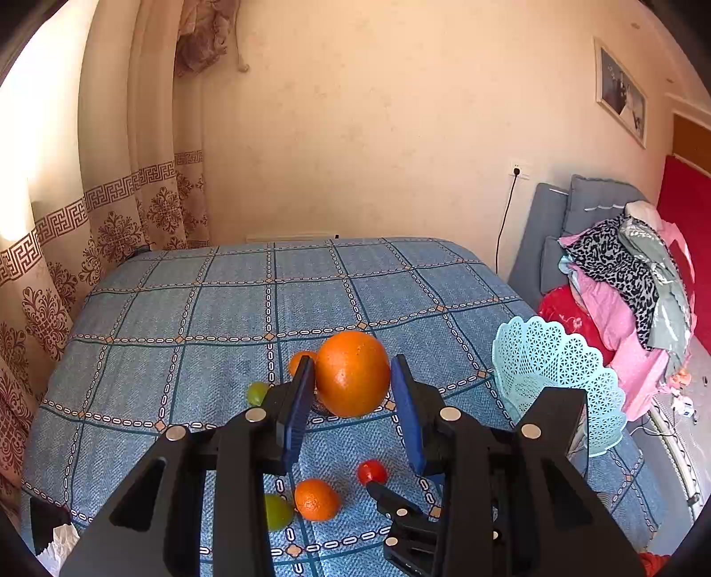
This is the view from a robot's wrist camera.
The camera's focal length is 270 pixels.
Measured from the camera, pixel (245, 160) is 96.8 cm away.
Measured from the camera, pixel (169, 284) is 39.9 cm away.
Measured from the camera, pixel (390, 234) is 128.1 cm away.
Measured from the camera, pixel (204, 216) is 100.7 cm away.
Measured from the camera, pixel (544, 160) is 114.9 cm away.
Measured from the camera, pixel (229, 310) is 37.3 cm away.
